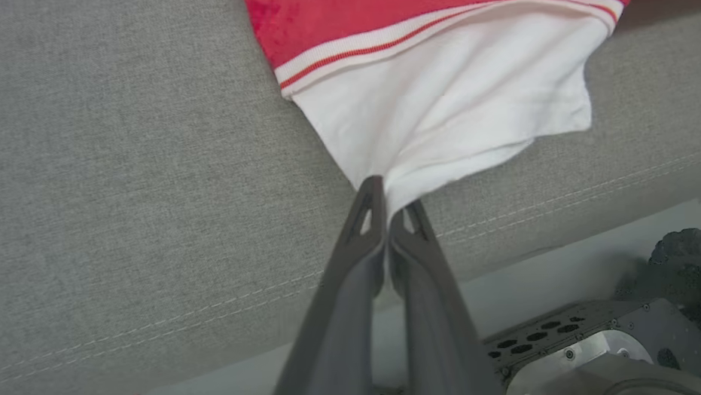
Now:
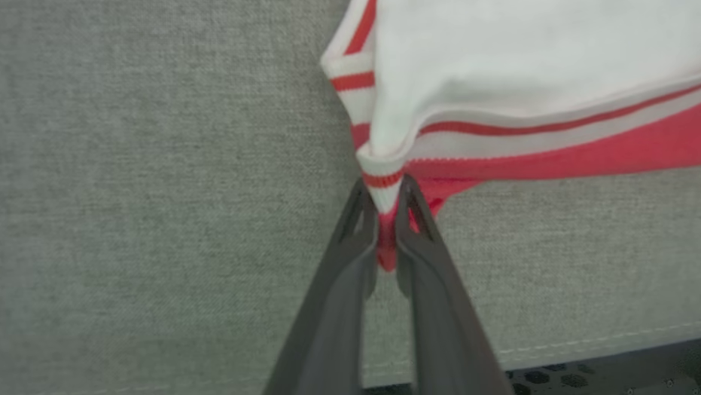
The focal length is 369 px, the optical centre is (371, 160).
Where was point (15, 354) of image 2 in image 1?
[138, 294]
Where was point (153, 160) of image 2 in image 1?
[207, 155]
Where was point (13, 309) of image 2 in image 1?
[134, 263]
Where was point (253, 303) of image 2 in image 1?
[279, 225]
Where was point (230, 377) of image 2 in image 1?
[274, 278]
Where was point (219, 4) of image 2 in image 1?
[227, 67]
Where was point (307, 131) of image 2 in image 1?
[288, 121]
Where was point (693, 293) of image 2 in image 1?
[536, 165]
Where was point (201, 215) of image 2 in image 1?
[239, 179]
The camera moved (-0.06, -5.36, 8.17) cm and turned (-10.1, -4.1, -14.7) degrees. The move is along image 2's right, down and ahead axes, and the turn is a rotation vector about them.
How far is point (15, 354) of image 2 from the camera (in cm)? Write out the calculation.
Match in image 1: (138, 294)
Lens distortion: too large to triangulate
Depth ≈ 10.3 cm
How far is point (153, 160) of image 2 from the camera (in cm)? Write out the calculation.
Match in image 1: (207, 155)
Lens distortion: small
Corrected for the turn = (207, 155) rotated by (10.1, 4.1, 14.7) degrees = (248, 52)
Disparity in y = 52 − 160 = -108 px
Pixels from centre = 52 − 160 = -108 px
Depth = (focal length × move down − pixels from centre × move ahead) / disparity = (369 × (-5.36) − (-108) × 8.17) / (-108) = (-1977.84 − (-882.36)) / (-108) = -1095.48 / (-108) = 10.1 cm
